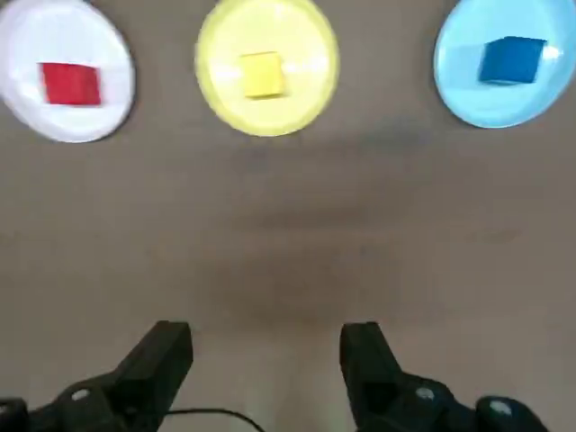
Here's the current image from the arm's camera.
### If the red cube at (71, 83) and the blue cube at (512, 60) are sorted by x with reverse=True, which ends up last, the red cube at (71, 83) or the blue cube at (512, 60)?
the red cube

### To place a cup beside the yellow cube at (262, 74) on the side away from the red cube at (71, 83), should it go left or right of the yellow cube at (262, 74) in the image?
right

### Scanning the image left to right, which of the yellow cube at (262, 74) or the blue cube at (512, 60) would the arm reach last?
the blue cube

